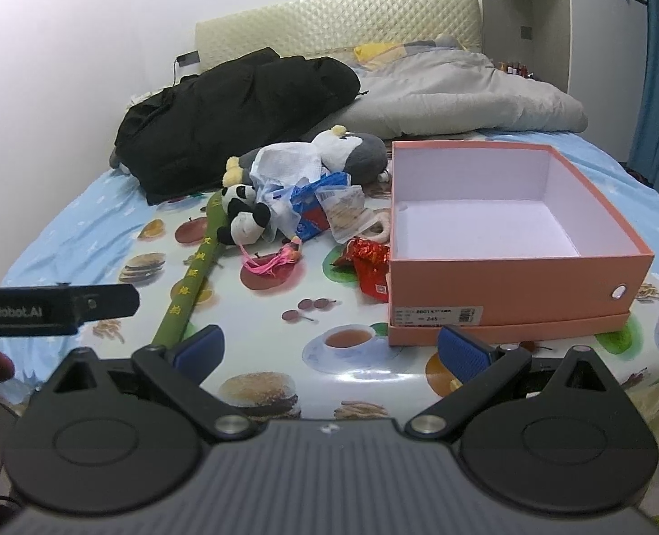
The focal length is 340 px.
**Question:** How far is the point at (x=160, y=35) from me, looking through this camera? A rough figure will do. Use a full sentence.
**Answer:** The depth of the point at (x=160, y=35) is 169 centimeters.

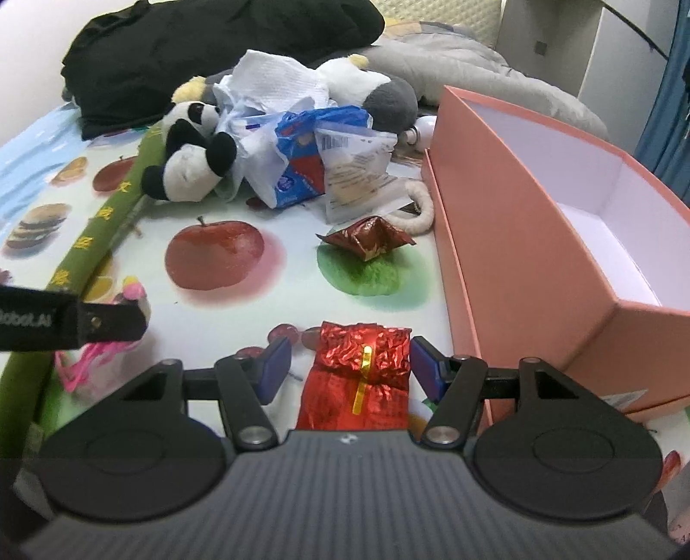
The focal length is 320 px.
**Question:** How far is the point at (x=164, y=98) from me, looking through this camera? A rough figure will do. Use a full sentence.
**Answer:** The depth of the point at (x=164, y=98) is 41 centimeters.

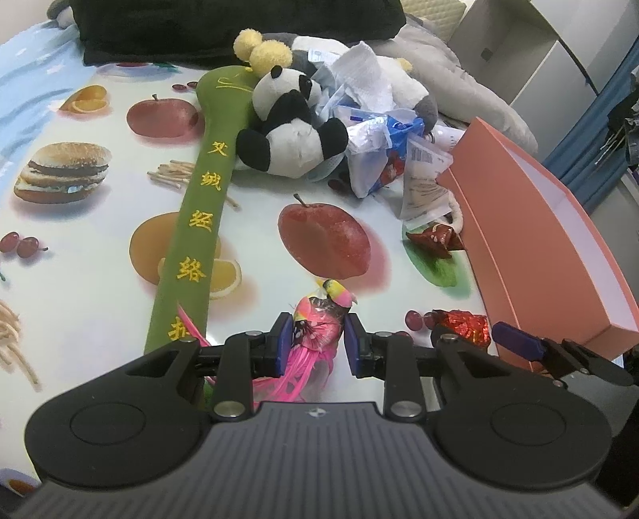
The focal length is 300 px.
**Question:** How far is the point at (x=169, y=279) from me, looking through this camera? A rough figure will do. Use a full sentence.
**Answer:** The depth of the point at (x=169, y=279) is 15 centimeters.

